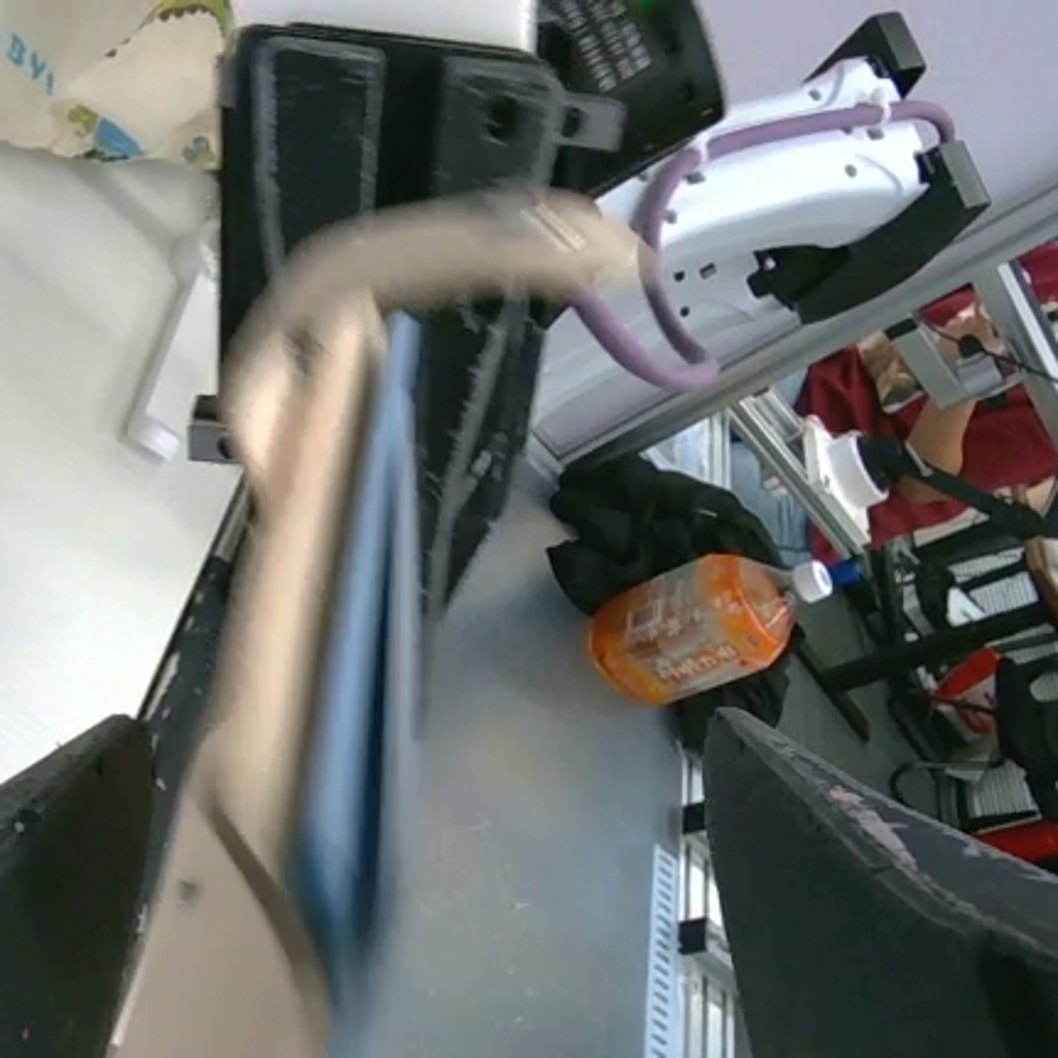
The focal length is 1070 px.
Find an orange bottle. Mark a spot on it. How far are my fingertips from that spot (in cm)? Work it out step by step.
Where the fingertips would meet: at (424, 725), depth: about 14.9 cm
Orange bottle: at (686, 632), depth: about 88.0 cm
Forward = object depth - fingertip depth = 88.0 - 14.9 = 73.1 cm
Right of the fingertips: about 20.7 cm
Down from the fingertips: about 1.4 cm
Straight-line distance = sqrt(forward^2 + right^2 + down^2) = sqrt(73.1^2 + 20.7^2 + 1.4^2) = 76.0 cm
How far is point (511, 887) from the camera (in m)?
0.745
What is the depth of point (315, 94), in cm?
19.2
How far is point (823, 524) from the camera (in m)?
1.569
